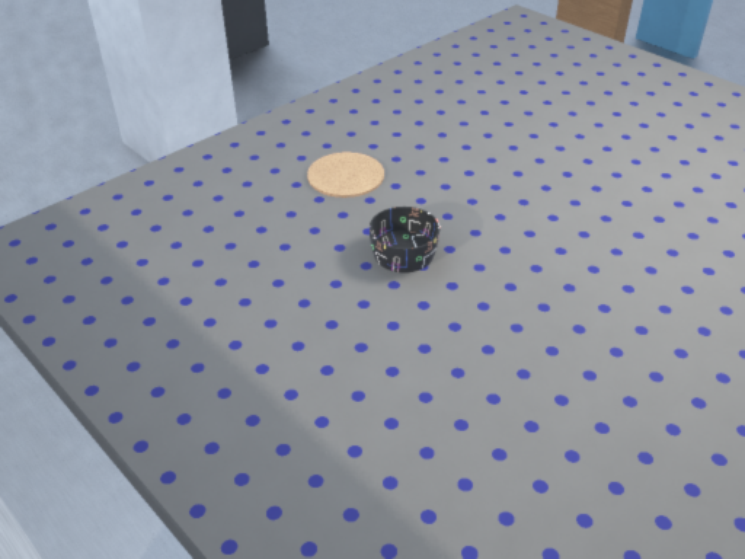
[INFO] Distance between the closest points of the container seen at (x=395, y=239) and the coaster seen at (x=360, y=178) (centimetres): 8.4 centimetres
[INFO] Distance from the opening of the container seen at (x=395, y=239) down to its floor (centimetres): 2.9 centimetres
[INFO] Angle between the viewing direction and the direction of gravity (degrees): 49 degrees
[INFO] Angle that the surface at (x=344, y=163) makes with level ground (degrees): 0 degrees
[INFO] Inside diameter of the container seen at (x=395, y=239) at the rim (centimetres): 7.2 centimetres
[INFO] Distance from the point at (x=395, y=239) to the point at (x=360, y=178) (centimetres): 13.0 centimetres
